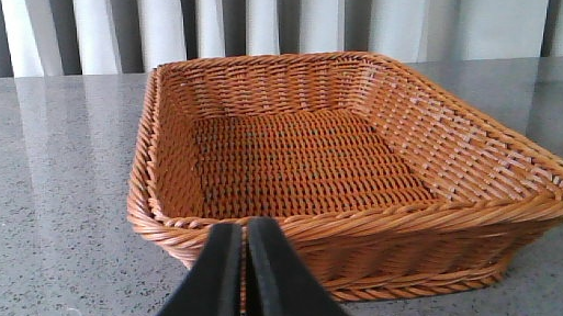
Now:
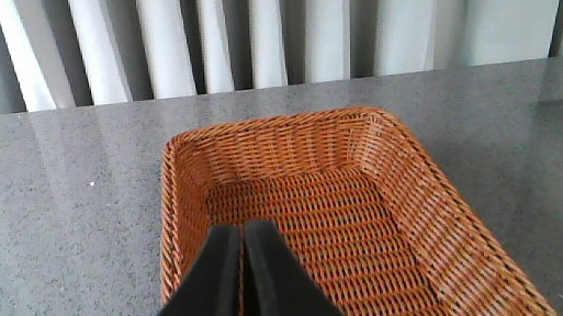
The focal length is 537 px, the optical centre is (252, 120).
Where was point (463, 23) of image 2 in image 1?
[456, 18]
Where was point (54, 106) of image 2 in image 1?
[41, 72]
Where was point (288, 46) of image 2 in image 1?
[282, 32]
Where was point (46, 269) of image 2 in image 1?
[12, 174]
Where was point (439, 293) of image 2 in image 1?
[435, 188]
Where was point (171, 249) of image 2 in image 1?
[150, 122]
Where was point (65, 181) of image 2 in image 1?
[44, 119]
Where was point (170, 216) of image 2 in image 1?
[151, 104]
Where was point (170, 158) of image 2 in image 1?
[156, 76]
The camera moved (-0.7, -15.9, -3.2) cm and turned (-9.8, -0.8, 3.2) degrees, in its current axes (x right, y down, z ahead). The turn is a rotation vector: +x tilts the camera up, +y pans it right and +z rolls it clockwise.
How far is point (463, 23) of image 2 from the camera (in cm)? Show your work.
Same point in image 1: (456, 18)
Lens distortion: small
With the camera's turn undone = (456, 18) rotated by (9.8, 0.8, -3.2) degrees = (466, -95)
Parallax in y = -95 − 23 = -118 px
Pixels from centre = -95 − 120 = -215 px
Depth = (focal length × move down − pixels from centre × move ahead) / parallax = (537 × (-15.9) − (-215) × (-3.2)) / (-118) = (-8538.3 − 688) / (-118) = -9226.3 / (-118) = 78.2 cm
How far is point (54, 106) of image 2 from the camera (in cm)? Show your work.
Same point in image 1: (41, 72)
Lens distortion: small
With the camera's turn undone = (41, 72) rotated by (9.8, 0.8, -3.2) degrees = (39, -10)
Parallax in y = -10 − 106 = -116 px
Pixels from centre = -10 − 120 = -130 px
Depth = (focal length × move down − pixels from centre × move ahead) / parallax = (537 × (-15.9) − (-130) × (-3.2)) / (-116) = (-8538.3 − 416) / (-116) = -8954.3 / (-116) = 77.2 cm
